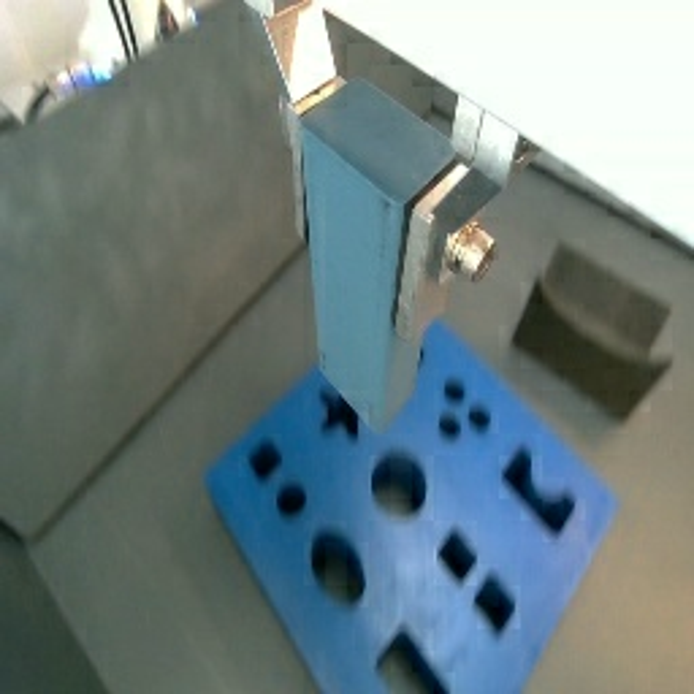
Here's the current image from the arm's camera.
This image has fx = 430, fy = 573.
[INFO] distance from camera to pixel 445,172: 11.7 centimetres
[INFO] pixel 527,36 depth from viewpoint: 6.6 centimetres
[INFO] pixel 483,323 depth estimate: 46.1 centimetres
[INFO] Euclidean distance pixel 527,36 to pixel 445,172: 5.1 centimetres
